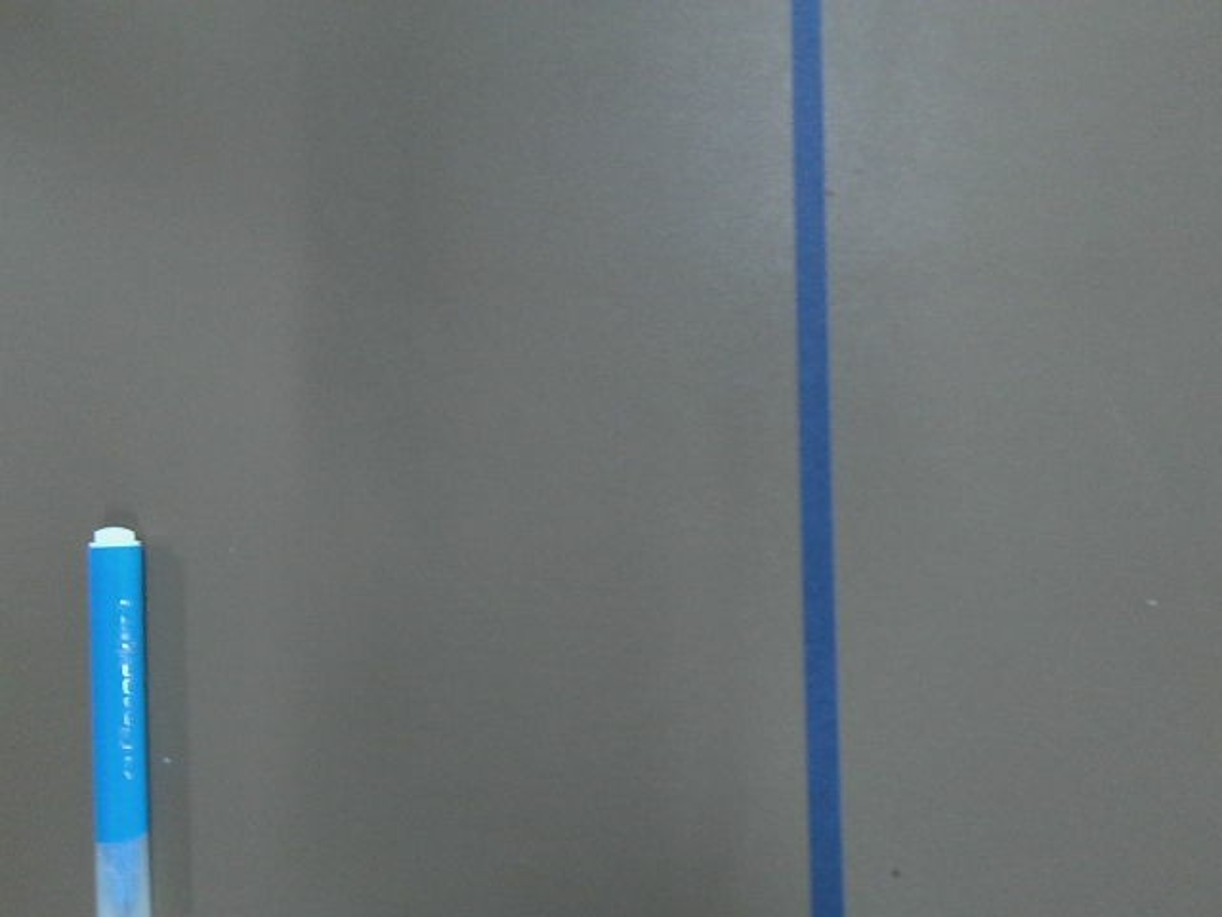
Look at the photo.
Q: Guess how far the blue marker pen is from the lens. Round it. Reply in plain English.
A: The depth is 12 inches.
